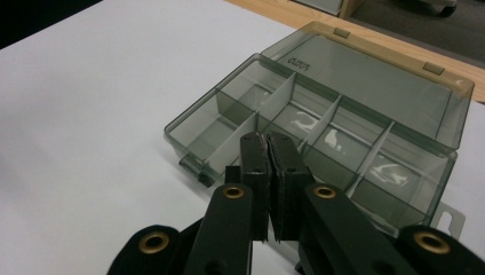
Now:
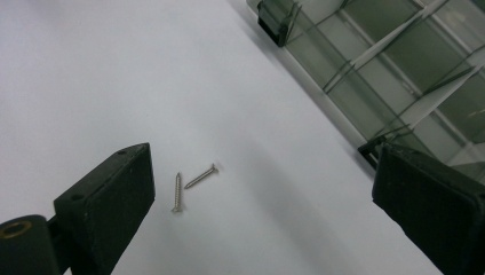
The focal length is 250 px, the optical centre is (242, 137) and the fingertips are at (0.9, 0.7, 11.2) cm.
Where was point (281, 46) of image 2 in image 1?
[209, 186]
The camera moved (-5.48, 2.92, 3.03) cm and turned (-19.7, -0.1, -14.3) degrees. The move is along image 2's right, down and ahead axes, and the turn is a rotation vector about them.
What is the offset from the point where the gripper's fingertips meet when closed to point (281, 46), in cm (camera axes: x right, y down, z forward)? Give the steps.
In image 1: (209, 186)
Lens distortion: small
Corrected for the turn = (209, 186) rotated by (19.7, 0.1, 14.3) degrees = (209, 90)
Parallax in x = 209 - 281 = -72 px
Pixels from centre = 209 - 242 = -33 px
Depth = (focal length * move right - pixels from centre * move ahead) / parallax = (250 * (-5.48) - (-33) * 3.03) / (-72) = (-1370 - (-99.99)) / (-72) = -1270.01 / (-72) = 17.6 cm
Right of the camera = (x - centre x) * depth / focal length = (281 - 242) * 17.6 / 250 = 2.7 cm
Down from the camera = (y - centre y) * depth / focal length = (46 - 137) * 17.6 / 250 = -6.4 cm
Offset = (right, down, depth) - fingertips = (2.7, -6.4, 17.6) - (0.9, 0.7, 11.2) = (1.8, -7.1, 6.4) cm
Is that point where the fingertips would close? no
